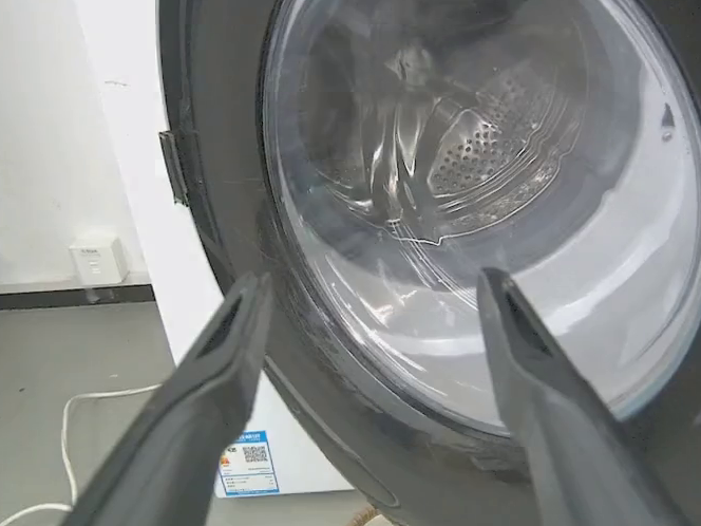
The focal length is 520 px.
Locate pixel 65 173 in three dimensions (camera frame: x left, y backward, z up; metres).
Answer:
(0.565, -1.056, 0.177)

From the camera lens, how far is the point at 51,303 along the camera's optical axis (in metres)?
1.209

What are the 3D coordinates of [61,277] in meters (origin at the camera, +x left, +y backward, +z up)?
(0.636, -1.176, -0.032)

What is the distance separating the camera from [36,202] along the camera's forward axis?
42.86 inches

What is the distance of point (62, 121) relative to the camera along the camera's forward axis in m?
1.004

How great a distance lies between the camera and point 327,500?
67.4 centimetres

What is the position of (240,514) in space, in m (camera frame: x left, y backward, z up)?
(0.141, -0.673, -0.323)

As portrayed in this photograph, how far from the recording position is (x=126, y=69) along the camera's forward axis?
16.53 inches

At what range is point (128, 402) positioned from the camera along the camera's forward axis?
89.0 centimetres

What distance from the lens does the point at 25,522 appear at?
0.703m

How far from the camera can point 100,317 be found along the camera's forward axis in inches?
45.57

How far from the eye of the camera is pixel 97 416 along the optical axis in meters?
0.874

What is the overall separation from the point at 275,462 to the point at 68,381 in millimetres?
539
